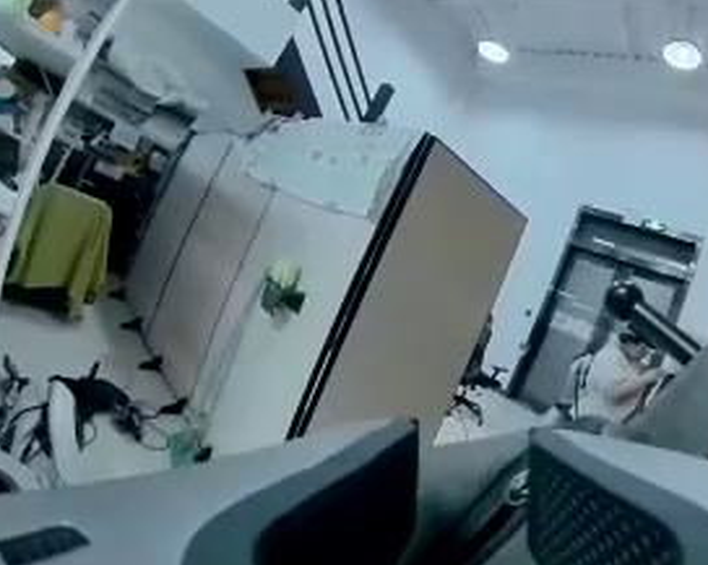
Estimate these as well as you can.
Operator: Between the spot at pixel (352, 71) and the spot at pixel (678, 58), how far is it?
(1) 5.2 m
(2) 3.2 m
Robot: (2)
Operator: Compare the spot at pixel (154, 279) with the spot at pixel (641, 206): which one is closer to the camera?
(1) the spot at pixel (154, 279)
(2) the spot at pixel (641, 206)
Robot: (1)
Operator: Is the spot at pixel (128, 326) more remote from the camera than the spot at pixel (256, 162)?
(1) No
(2) Yes
Robot: (2)
Operator: For this image, determine the depth of the spot at pixel (352, 71).
(1) 7.1 m
(2) 2.5 m
(3) 3.6 m
(4) 5.0 m
Robot: (3)
Operator: How far is the spot at pixel (678, 58) from me, looking through this camera?
(1) 2.4 m
(2) 0.6 m
(3) 1.2 m
Robot: (1)
